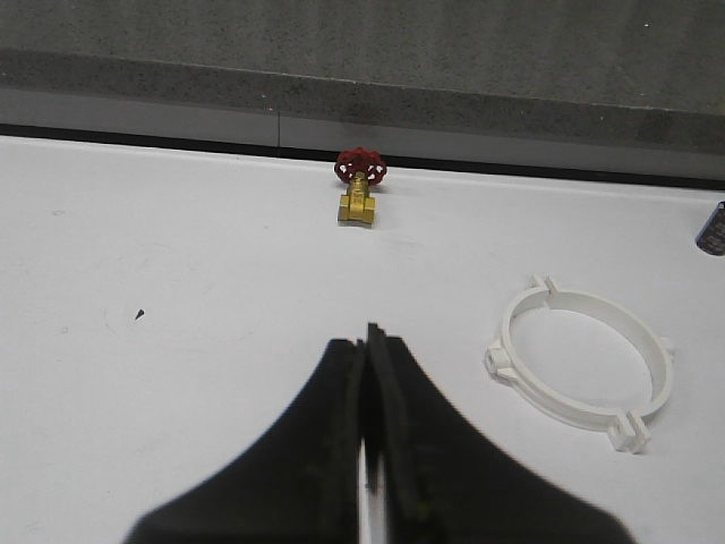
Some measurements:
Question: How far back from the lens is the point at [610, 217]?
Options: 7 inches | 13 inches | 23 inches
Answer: 23 inches

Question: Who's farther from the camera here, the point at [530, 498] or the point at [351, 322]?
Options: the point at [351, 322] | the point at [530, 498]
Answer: the point at [351, 322]

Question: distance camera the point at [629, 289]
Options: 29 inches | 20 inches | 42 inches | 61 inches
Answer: 20 inches

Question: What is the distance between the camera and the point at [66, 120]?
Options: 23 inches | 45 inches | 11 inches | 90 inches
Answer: 23 inches

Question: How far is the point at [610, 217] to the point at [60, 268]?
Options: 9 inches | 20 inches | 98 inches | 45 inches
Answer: 20 inches

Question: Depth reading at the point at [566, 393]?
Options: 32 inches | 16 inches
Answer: 16 inches

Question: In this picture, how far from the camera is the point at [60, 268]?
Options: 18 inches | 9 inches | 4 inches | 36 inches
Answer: 18 inches

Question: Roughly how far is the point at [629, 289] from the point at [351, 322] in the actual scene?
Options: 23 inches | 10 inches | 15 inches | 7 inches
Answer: 10 inches

